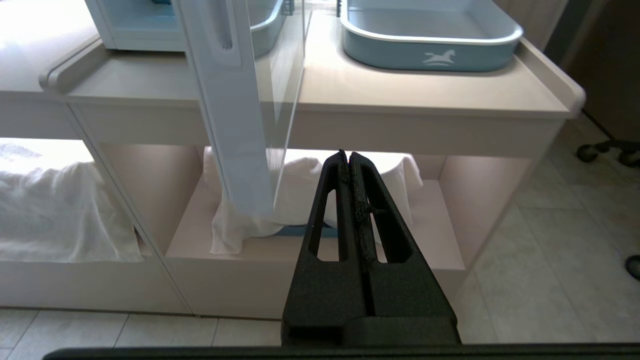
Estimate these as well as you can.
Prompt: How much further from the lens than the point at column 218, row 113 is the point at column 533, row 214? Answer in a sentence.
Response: Depth difference is 1.263 metres.

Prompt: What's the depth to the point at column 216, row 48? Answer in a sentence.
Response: The depth is 0.208 metres.

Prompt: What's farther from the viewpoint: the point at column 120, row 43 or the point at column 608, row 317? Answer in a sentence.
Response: The point at column 608, row 317 is further away.

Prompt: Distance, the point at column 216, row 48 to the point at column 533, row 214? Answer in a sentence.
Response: It's about 1.690 metres.

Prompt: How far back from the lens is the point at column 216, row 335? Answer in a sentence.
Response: The point at column 216, row 335 sits about 1.115 metres away.

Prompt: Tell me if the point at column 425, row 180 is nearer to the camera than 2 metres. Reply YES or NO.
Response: YES

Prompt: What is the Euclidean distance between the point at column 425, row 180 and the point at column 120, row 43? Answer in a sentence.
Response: I get 0.917 metres.

